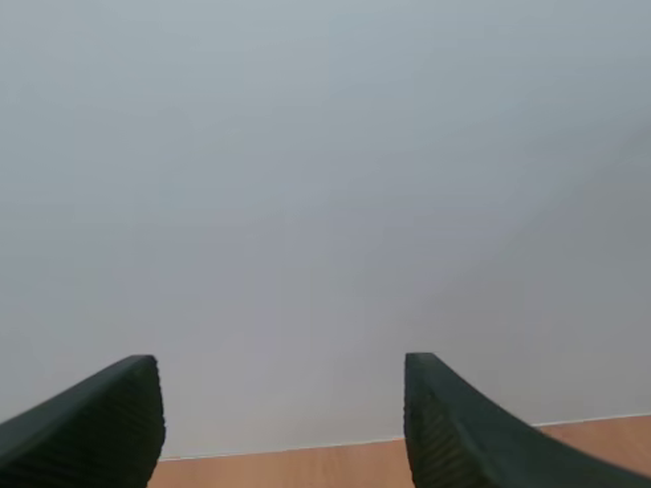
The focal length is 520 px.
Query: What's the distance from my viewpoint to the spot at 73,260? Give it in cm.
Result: 42.3
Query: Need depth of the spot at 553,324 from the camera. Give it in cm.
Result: 44.4
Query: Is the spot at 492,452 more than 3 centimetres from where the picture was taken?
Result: yes
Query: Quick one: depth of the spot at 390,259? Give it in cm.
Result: 42.3
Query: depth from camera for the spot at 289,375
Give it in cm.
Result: 46.4
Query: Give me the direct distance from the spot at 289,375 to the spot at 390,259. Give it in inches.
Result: 5.6
